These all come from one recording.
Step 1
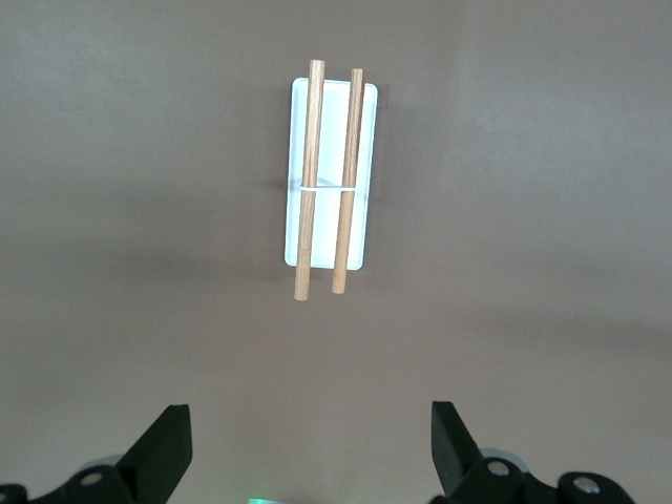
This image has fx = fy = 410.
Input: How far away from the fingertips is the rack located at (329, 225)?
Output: Something like 0.352m.
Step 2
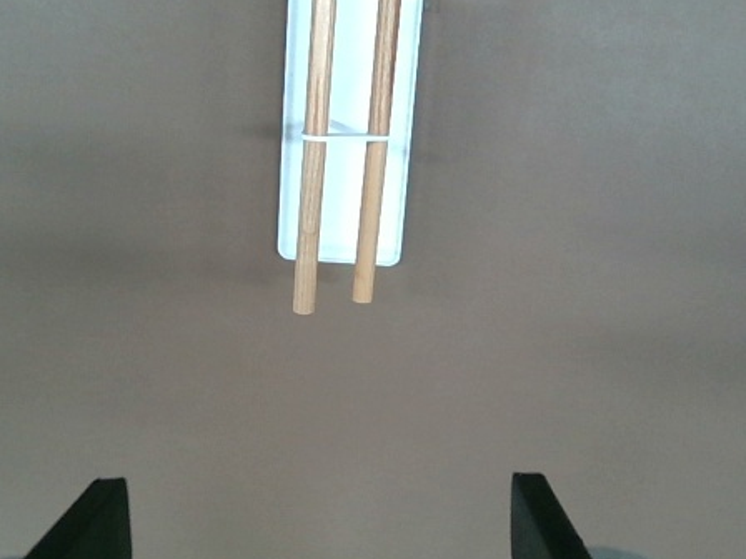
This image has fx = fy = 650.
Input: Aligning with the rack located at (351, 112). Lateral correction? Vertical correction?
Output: The move is 0.000m right and 0.132m up.
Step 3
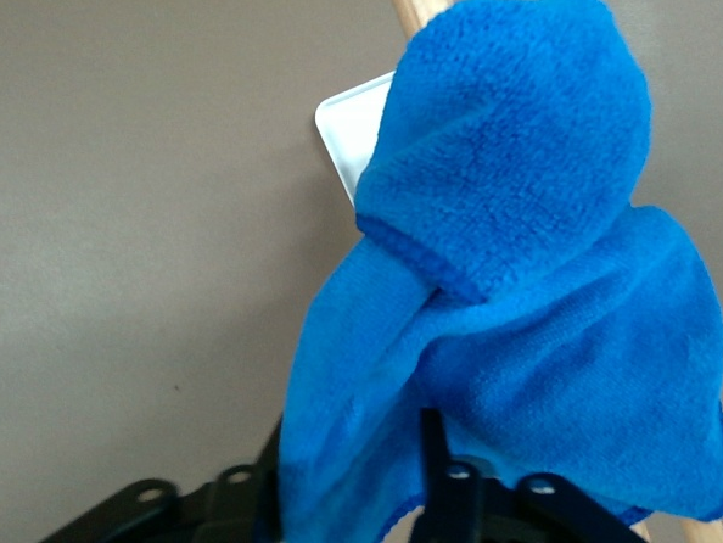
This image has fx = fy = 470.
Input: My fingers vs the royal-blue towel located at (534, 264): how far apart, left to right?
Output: 0.043m right.
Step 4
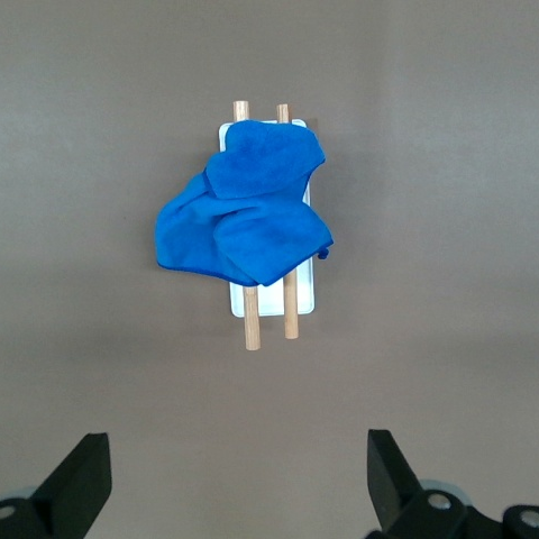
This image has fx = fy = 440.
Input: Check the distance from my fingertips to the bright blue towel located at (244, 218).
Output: That's about 0.265m.
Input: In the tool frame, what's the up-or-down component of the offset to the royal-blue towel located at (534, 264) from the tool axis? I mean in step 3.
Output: Looks like 0.065m up.
